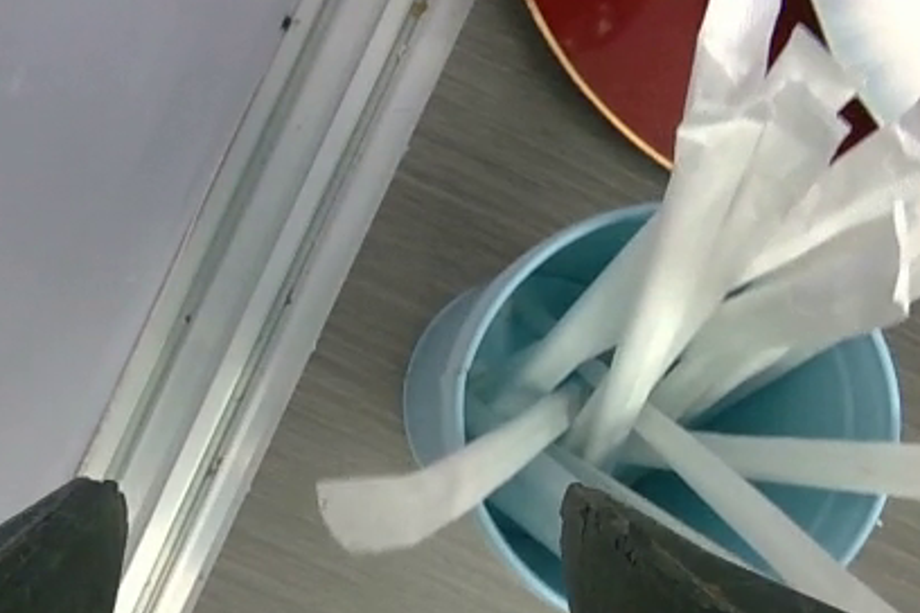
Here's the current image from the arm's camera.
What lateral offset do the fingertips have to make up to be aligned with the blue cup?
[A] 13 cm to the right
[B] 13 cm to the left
A

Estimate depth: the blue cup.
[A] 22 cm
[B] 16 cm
A

